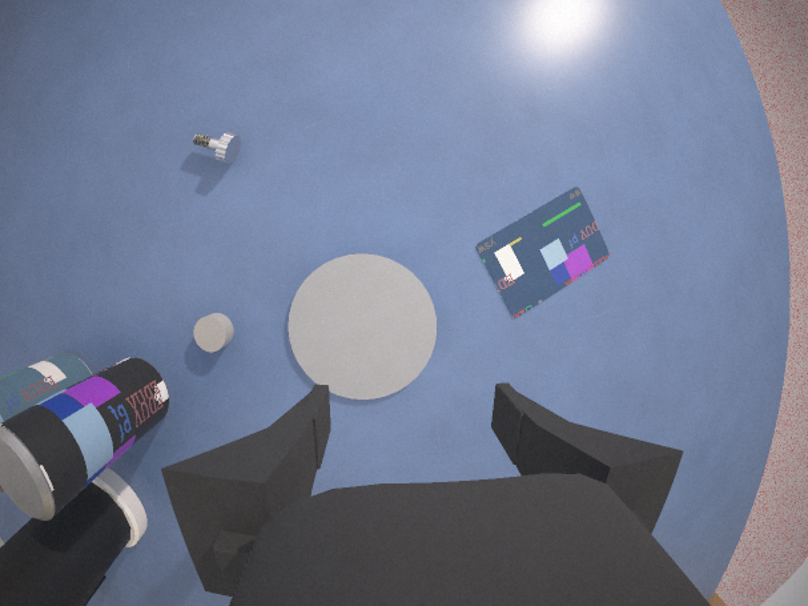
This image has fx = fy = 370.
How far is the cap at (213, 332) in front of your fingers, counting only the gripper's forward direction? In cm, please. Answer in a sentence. The cap at (213, 332) lies ahead of the gripper tips, along the gripper axis, by 7.8cm.
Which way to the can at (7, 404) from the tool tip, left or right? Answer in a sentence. To center on the can at (7, 404), the arm must translate left.
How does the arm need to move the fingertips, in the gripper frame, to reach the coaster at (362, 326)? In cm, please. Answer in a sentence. In gripper coordinates, the offset from the fingertips to the coaster at (362, 326) is 2.3cm to the left, 1.3cm up and 8.9cm forward.
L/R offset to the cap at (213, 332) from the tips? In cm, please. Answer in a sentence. The left/right displacement of the cap at (213, 332) relative to the tool tip is 11.5cm to the left.
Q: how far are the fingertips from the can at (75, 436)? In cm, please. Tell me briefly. Straight-line range from the fingertips to the can at (75, 436): 16.7cm.
